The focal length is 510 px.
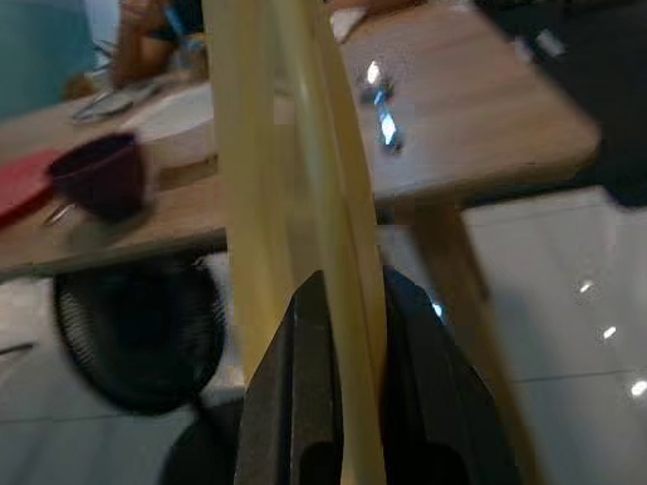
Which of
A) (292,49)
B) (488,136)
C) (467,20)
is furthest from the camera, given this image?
(467,20)

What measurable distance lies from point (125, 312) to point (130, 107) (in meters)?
0.357

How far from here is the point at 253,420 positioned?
0.069 m

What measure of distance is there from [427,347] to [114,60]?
1071 millimetres

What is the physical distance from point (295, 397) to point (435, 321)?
27mm

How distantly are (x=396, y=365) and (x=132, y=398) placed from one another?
85.0 centimetres

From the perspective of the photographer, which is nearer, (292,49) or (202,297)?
(292,49)

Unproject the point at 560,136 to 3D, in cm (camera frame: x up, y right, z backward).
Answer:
(7.5, 16.7, -36.6)

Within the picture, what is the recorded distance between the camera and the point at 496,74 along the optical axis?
19.86 inches

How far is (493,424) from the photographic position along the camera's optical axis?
0.070m

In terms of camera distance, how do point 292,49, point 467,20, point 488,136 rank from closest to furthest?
point 292,49, point 488,136, point 467,20

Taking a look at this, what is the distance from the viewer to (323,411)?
0.068 meters

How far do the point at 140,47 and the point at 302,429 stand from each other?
1033 millimetres

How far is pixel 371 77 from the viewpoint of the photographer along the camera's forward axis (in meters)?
0.609

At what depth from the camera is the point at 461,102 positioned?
0.473m

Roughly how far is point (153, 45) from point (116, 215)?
624 millimetres

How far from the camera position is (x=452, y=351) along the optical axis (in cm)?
7.9

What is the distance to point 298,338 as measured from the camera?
0.252 feet

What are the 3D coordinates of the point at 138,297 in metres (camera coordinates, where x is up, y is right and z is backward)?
(-0.087, -0.296, -0.802)

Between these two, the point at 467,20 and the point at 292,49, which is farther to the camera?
the point at 467,20

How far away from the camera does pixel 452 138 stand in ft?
1.377

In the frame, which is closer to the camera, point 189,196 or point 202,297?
point 189,196

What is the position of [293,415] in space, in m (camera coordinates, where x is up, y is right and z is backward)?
(-0.022, -0.004, -0.067)
